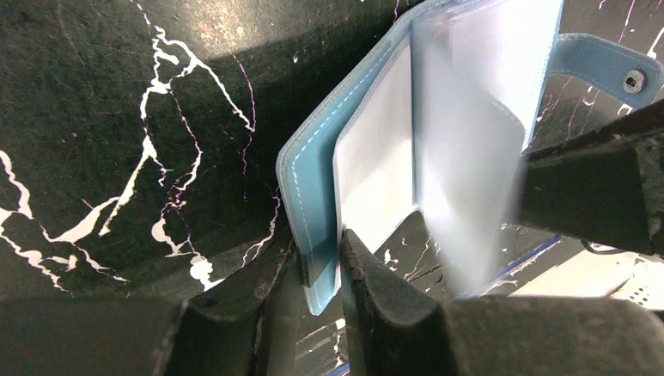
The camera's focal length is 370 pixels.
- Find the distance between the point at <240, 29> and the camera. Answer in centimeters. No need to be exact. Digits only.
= 10
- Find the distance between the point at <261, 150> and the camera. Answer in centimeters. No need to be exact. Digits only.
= 13
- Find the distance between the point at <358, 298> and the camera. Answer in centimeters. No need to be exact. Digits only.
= 8
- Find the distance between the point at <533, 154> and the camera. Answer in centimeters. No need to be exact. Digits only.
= 12
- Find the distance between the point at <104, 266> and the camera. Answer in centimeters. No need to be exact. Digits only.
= 12
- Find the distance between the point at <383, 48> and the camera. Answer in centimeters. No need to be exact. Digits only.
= 12
